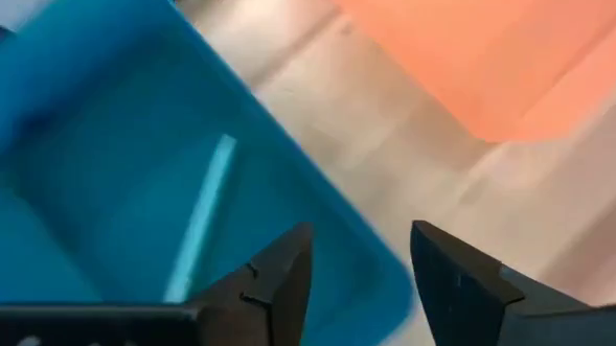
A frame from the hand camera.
### How far from the tips of my gripper is the teal-blue bin at pixel [63, 123] (mm)? Number only.
259

### What is the separation between the fingertips and the slim pale stick at pixel [201, 214] (mm)? Number only.
159

